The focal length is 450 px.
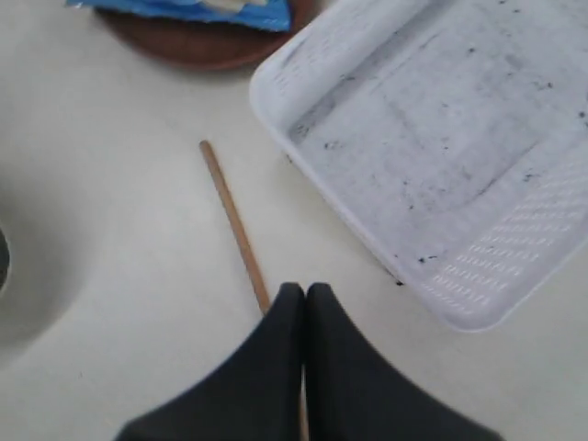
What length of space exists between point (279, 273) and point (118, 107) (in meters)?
0.147

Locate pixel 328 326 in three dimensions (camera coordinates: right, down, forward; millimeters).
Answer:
(7, 25, 91)

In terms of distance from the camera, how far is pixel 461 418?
6.1 cm

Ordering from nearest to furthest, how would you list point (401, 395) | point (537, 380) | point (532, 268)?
point (401, 395), point (532, 268), point (537, 380)

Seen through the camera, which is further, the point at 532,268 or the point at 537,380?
the point at 537,380

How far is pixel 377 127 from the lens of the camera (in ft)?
0.944

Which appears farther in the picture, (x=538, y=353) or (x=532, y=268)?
(x=538, y=353)

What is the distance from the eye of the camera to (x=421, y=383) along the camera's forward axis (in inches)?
10.75

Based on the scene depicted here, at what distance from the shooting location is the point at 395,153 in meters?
0.286

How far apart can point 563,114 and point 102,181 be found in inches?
11.48

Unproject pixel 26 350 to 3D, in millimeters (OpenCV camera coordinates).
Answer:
(-160, 89, 274)

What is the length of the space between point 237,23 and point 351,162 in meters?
0.112

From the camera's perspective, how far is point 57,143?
287 mm

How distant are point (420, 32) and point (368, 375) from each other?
0.269 meters

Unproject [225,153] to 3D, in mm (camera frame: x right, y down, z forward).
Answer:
(-43, -31, 286)

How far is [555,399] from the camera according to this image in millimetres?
273

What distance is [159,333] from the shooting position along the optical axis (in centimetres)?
27.6

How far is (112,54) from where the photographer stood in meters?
0.293

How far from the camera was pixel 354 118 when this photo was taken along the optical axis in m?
0.289

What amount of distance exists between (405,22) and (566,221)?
15.5 centimetres

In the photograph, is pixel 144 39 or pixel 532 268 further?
pixel 144 39

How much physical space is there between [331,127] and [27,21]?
0.682ft

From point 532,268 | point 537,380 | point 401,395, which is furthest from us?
point 537,380
